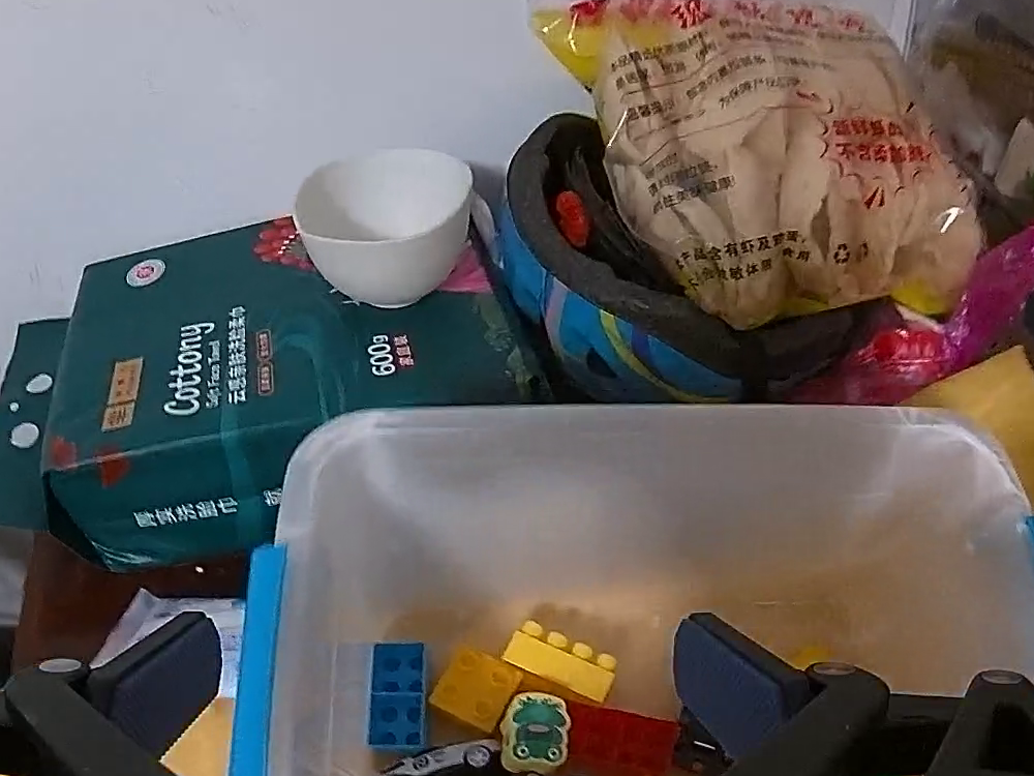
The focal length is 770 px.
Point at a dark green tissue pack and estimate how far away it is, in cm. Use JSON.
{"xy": [239, 376], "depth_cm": 39.9}
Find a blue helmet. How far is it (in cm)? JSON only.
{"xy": [611, 345], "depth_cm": 39.5}
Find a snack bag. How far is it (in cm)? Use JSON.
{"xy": [768, 169], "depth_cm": 36.0}
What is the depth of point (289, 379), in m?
0.394
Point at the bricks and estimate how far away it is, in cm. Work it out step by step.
Pixel: (555, 656)
Edge pixels: (508, 640), (612, 686)
Apparent size = sqrt((612 - 508)**2 + (686 - 640)**2) = 114 px
Actual size ~ 5.1 cm
Distance from the camera = focal length * actual size / apparent size = 770 * 5.1 / 114 = 34.4 cm
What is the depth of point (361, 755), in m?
0.312
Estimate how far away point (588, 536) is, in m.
0.319
